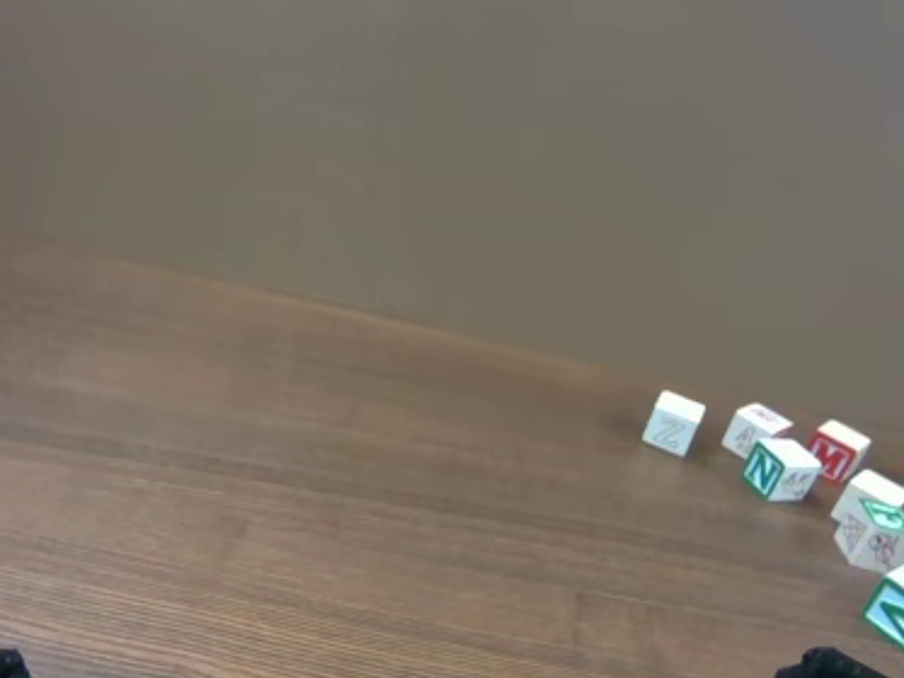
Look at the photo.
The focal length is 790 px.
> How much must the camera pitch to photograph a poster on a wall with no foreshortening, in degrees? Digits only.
23
